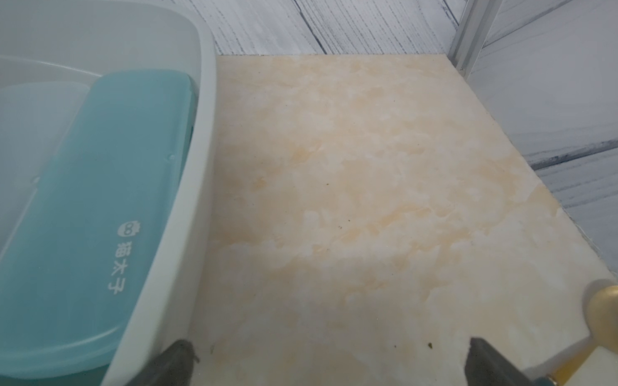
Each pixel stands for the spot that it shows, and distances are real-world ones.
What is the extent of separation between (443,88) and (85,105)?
356mm

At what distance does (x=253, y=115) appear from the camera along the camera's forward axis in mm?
289

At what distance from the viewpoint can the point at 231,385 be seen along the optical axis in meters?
0.16

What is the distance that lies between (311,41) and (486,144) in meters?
0.25

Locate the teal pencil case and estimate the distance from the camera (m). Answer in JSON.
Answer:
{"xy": [79, 231], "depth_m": 0.155}

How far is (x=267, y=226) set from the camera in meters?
0.21

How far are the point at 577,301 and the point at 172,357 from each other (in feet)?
0.81

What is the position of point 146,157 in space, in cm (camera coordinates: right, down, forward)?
(-10.1, -2.1, 18.4)

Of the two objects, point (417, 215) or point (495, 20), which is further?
point (495, 20)

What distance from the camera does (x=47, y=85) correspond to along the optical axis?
0.816 feet

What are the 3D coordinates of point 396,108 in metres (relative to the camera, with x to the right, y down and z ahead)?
(0.099, -0.089, 0.304)

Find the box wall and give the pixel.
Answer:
(181, 205)

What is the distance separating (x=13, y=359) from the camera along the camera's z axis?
0.401 ft

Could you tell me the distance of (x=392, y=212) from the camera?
224 millimetres

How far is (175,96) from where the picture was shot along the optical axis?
8.76 inches

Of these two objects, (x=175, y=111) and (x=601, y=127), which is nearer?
(x=175, y=111)

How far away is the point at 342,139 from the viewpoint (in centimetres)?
27.3

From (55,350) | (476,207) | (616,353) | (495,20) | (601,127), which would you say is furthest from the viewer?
(495,20)

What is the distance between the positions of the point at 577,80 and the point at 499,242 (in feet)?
0.71
